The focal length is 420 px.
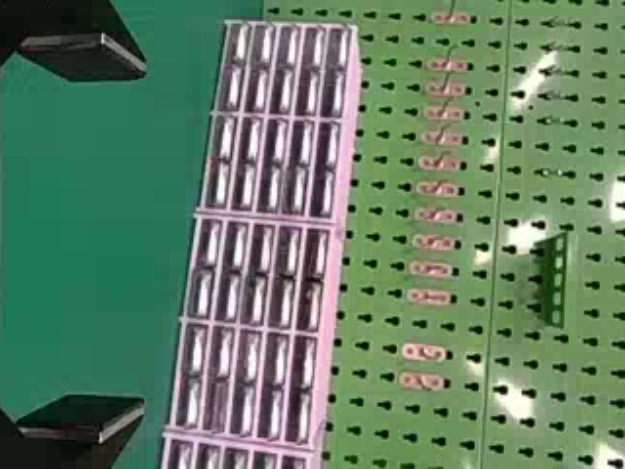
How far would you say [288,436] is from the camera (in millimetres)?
609

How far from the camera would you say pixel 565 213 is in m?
0.671

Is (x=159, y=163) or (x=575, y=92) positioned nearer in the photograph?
(x=159, y=163)

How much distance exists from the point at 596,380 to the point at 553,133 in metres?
0.419

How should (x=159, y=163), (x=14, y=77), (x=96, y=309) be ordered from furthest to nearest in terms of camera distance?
(x=159, y=163) > (x=96, y=309) > (x=14, y=77)

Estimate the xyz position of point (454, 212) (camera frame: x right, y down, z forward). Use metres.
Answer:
(0.243, -0.038, 0.703)

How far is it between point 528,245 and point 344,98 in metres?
0.387

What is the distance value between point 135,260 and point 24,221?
0.546 feet

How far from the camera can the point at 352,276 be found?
75.3 centimetres

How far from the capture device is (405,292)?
28.73 inches

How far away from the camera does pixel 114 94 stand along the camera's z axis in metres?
0.478

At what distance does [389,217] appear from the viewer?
0.723 meters

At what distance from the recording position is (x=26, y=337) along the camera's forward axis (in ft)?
1.290

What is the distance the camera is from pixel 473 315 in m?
0.695

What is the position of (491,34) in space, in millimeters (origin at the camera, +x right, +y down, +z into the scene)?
(324, -363, 735)

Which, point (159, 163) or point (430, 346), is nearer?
point (159, 163)

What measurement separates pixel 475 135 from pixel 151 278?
564 millimetres

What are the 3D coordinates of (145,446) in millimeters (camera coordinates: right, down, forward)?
(-227, 291, 595)

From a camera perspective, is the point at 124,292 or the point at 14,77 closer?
the point at 14,77

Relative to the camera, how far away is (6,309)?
373 millimetres

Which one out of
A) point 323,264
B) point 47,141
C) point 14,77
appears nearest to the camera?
point 14,77

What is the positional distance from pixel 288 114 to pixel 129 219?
0.968ft

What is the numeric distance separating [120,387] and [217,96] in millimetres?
452
